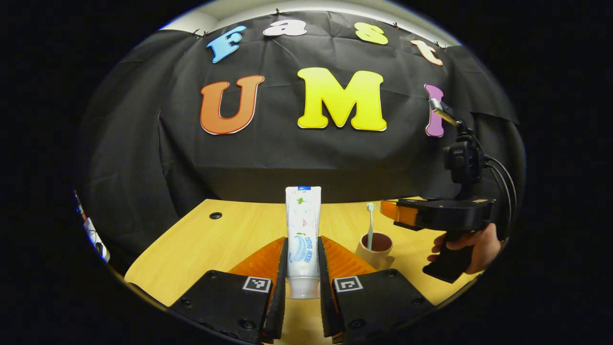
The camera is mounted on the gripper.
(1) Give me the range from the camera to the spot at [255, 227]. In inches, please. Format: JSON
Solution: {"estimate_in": 17.2}
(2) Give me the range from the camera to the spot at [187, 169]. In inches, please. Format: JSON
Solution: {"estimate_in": 21.5}
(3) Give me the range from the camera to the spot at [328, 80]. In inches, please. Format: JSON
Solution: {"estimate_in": 18.6}
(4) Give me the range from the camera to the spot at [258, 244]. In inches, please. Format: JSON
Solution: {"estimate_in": 14.2}
